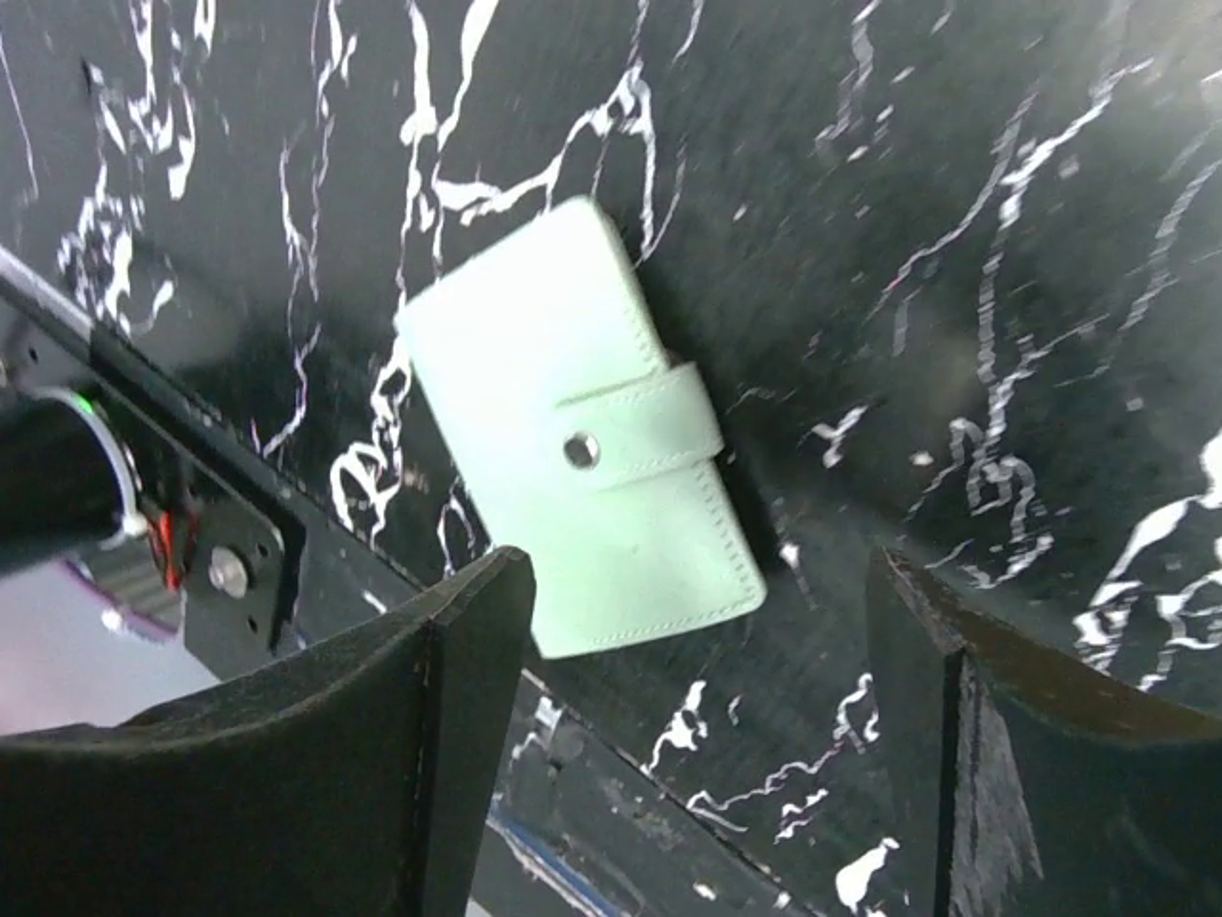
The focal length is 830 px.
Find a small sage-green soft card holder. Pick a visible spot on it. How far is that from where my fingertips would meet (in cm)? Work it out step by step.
Where the fingertips would meet: at (692, 565), depth ≈ 14.9 cm
Small sage-green soft card holder: at (575, 419), depth ≈ 19.7 cm
Ahead = object depth − fingertip depth = 19.7 − 14.9 = 4.8 cm
Right of the fingertips ≈ -3.0 cm
Down from the fingertips ≈ -2.9 cm
Total distance = √(ahead² + right² + down²) = √(4.8² + (-3.0)² + (-2.9)²) = 6.4 cm
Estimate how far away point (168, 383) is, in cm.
30.9
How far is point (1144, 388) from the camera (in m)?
0.159
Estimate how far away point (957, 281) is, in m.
0.168
